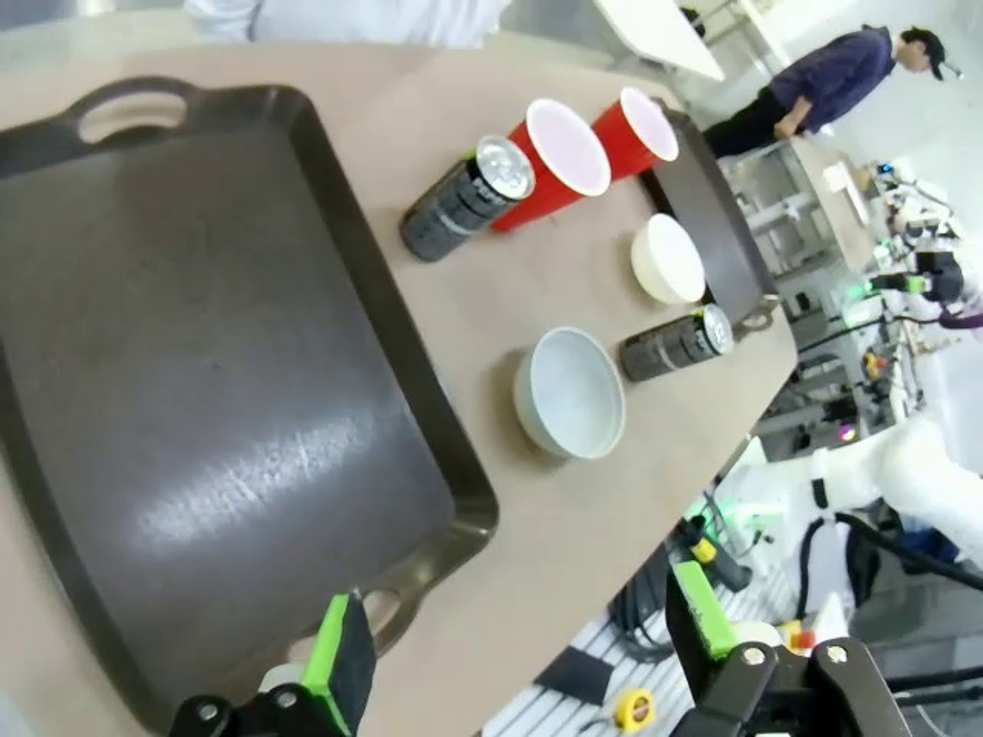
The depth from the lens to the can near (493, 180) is 36 cm.
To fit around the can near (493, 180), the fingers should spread 5 cm.
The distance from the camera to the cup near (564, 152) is 44 cm.
